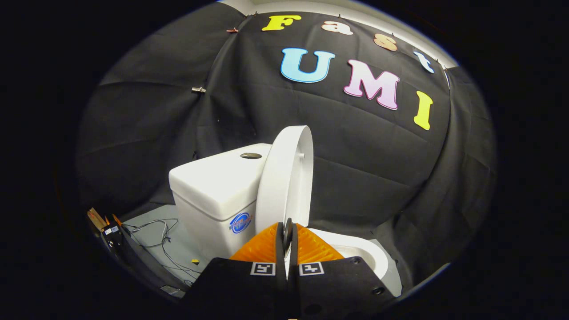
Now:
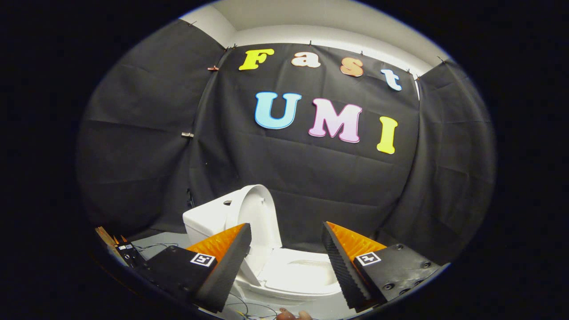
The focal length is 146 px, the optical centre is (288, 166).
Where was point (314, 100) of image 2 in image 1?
[350, 61]
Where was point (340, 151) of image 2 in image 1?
[377, 116]
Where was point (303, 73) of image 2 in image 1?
[335, 37]
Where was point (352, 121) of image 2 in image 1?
[391, 88]
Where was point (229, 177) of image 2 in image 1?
[244, 135]
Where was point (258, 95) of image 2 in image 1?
[284, 50]
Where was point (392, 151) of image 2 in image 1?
[427, 127]
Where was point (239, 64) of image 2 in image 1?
[262, 26]
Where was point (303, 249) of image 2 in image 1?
[322, 227]
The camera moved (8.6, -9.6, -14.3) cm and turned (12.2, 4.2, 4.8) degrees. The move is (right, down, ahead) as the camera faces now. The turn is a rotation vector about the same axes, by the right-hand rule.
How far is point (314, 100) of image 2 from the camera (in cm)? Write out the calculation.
Match in image 1: (350, 61)
Lens distortion: too large to triangulate
Estimated depth ≈ 89.4 cm
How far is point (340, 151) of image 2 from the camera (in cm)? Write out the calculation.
Match in image 1: (377, 116)
Lens distortion: too large to triangulate
Estimated depth ≈ 87.1 cm
